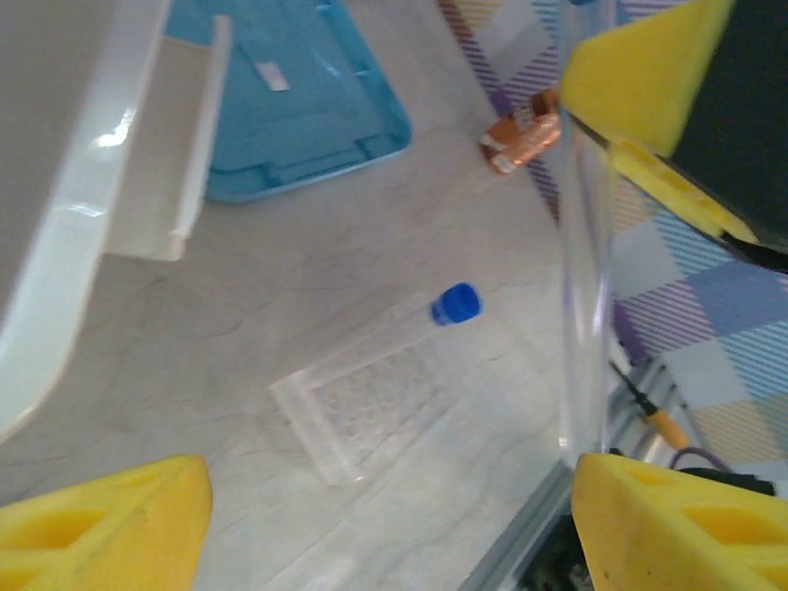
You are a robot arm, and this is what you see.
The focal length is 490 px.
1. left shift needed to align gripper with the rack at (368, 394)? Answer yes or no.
Yes
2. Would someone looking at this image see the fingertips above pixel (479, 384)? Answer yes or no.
No
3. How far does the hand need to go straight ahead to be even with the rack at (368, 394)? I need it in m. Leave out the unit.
0.218
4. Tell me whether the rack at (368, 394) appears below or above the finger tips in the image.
Above
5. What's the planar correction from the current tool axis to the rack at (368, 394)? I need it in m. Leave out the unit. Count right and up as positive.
(-0.013, -0.146)
